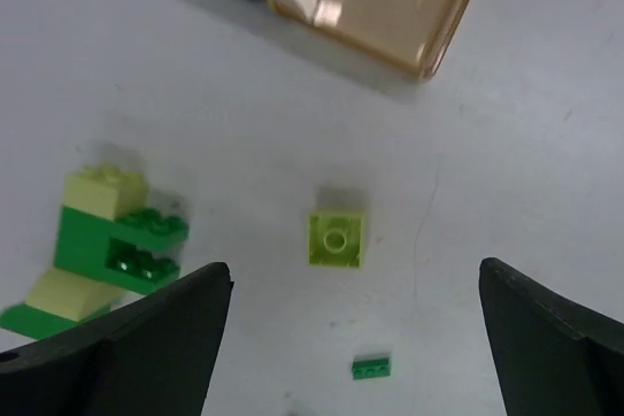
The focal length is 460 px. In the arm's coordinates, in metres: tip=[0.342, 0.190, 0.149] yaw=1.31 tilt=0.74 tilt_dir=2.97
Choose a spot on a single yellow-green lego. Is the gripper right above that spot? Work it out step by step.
Single yellow-green lego: pixel (337, 240)
Spot straight below the gripper: (378, 214)
Gap right in the picture ≈ -0.024 m
Gap up in the picture ≈ -0.013 m
Picture right, in the arm's axes = (cos(yaw), sin(yaw)) = (cos(1.31), sin(1.31)) = (0.258, 0.966)
Picture up, in the arm's axes = (-sin(yaw), cos(yaw)) = (-0.966, 0.258)
Move = gap right * picture right + gap up * picture up = -0.024 * (0.258, 0.966) + (-0.013) * (-0.966, 0.258) = (0.006, -0.027) m
Target = tip + move = (0.342, 0.190) + (0.006, -0.027) = (0.348, 0.163) m
Distance to move = sqrt(0.006^2 + (-0.027)^2) = 0.028 m
Lined up (within 0.02 m)? 0.028 >= 0.02, so no
